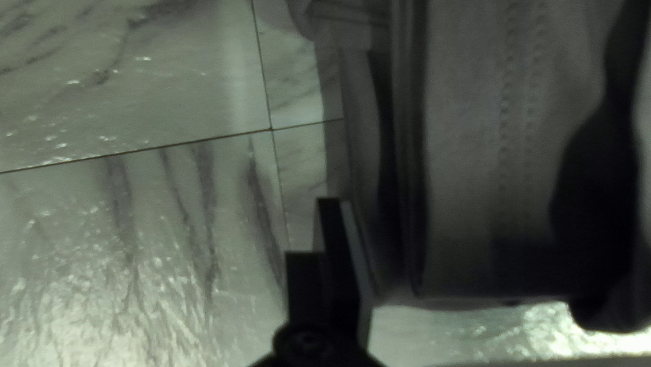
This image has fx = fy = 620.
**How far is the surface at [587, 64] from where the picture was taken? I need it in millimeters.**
152 millimeters.

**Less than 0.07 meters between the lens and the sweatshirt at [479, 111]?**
No.

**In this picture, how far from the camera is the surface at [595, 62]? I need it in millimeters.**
153 millimeters.

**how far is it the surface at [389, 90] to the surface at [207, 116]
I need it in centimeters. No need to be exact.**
5 centimeters.

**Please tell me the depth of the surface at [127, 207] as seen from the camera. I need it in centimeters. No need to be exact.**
18 centimeters.

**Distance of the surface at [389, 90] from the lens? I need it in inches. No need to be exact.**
7 inches.

